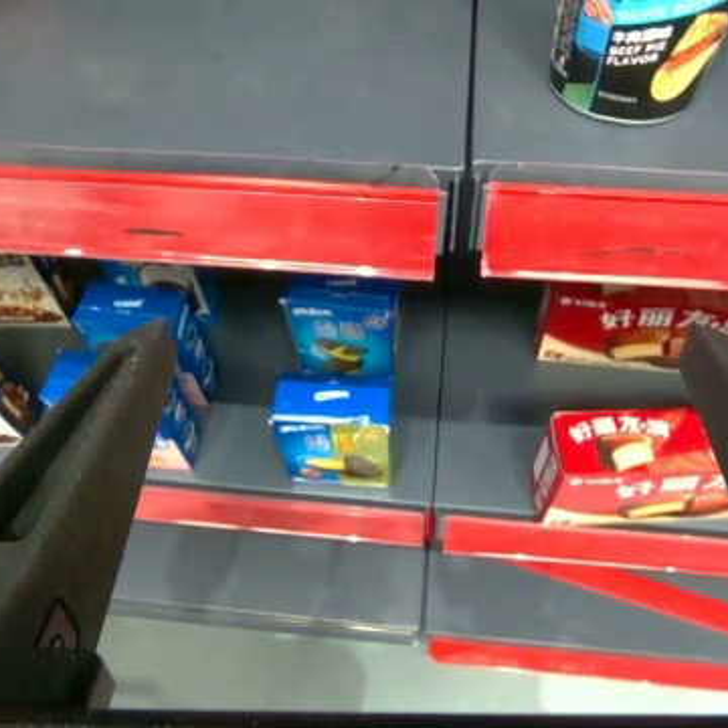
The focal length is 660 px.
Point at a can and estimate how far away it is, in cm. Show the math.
Pixel: (638, 47)
Edges: (551, 62), (710, 62)
Apparent size = 710 - 551 = 159 px
Real size ≈ 6.4 cm
Depth = focal length × real size / apparent size = 660 × 6.4 / 159 = 26.6 cm
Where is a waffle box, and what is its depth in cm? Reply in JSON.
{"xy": [611, 324], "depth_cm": 67.1}
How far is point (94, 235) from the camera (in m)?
0.302
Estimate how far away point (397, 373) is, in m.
0.735
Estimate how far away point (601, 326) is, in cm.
67.6
